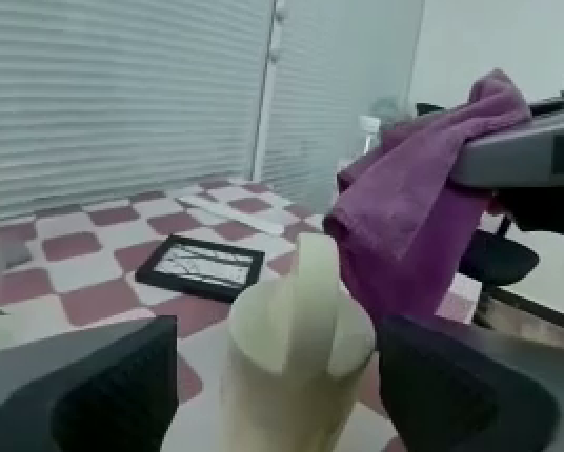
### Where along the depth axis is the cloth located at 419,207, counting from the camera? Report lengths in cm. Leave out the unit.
13.5

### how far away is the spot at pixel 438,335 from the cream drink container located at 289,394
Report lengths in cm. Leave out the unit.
4.2

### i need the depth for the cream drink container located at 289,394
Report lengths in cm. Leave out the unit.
8.5

